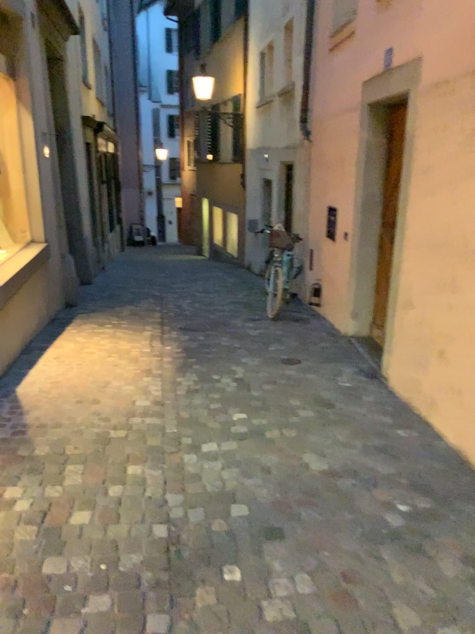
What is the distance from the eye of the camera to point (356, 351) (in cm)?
480

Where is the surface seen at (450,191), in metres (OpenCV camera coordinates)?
(1.22, -0.68, 2.98)

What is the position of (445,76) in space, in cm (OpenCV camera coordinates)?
(119, -133, 298)

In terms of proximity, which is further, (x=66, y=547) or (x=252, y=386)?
(x=252, y=386)

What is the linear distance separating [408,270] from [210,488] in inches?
82.6

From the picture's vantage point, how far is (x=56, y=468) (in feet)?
8.72

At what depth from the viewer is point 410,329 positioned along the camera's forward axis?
3.60 meters

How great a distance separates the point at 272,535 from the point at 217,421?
1.22 m

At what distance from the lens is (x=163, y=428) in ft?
10.6

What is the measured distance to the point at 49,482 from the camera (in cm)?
251

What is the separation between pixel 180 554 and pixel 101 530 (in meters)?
0.37

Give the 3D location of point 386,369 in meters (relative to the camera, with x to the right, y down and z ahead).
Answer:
(1.18, 0.46, 4.11)

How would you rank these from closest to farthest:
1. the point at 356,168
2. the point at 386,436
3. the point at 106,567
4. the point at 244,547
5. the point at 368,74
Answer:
the point at 106,567, the point at 244,547, the point at 386,436, the point at 368,74, the point at 356,168

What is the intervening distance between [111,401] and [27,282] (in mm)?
1862

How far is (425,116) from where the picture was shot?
320cm

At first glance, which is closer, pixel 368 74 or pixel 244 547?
pixel 244 547

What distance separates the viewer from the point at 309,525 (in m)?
2.23

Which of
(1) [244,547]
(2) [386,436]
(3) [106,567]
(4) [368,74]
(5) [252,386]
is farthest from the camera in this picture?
(4) [368,74]

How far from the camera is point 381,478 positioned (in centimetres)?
258

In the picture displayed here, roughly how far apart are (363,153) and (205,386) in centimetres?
249

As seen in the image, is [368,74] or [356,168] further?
[356,168]

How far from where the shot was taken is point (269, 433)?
314 cm

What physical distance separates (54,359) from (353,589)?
3332mm
